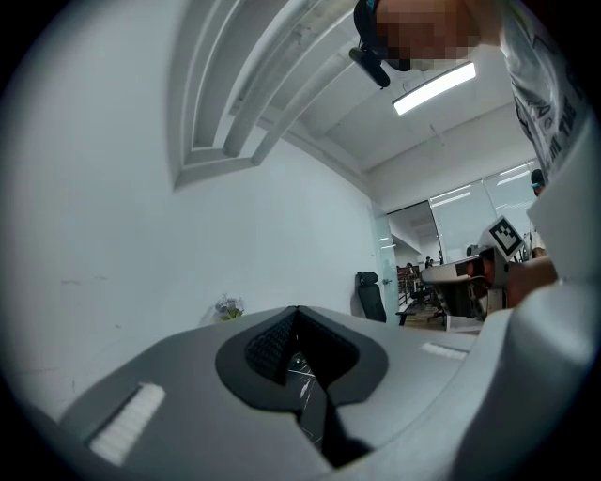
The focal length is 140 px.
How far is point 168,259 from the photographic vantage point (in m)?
0.574

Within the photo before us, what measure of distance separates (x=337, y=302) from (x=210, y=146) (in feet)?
5.541

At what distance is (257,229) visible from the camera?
0.936 metres

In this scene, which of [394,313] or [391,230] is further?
[391,230]

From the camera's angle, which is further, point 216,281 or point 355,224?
point 355,224

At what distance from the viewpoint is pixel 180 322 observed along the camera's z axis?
531mm

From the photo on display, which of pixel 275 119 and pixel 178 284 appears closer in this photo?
pixel 178 284

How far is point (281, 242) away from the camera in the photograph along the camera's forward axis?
1026 mm

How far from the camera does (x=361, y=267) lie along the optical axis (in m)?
1.645

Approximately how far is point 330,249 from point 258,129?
54.36 inches

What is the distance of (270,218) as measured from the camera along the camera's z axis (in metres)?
1.020

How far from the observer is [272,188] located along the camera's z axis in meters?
1.100

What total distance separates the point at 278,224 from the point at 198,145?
0.834m

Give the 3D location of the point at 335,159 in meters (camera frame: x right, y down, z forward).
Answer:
(0.654, -1.375, 2.249)

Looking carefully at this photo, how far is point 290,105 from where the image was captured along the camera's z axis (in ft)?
2.125

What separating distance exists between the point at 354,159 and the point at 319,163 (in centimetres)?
161.0

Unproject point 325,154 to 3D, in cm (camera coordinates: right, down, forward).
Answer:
(44.6, -137.1, 211.2)

